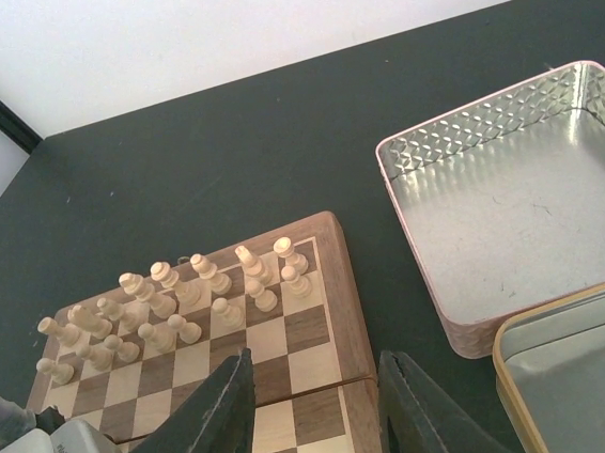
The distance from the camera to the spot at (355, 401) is 9.6 inches.
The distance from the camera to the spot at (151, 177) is 21.1 inches.
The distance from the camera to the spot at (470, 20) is 18.9 inches.
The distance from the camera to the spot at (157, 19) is 23.2 inches.
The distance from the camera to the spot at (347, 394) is 9.8 inches.
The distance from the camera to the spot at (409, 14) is 21.1 inches.
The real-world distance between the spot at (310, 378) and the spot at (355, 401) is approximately 1.3 inches.
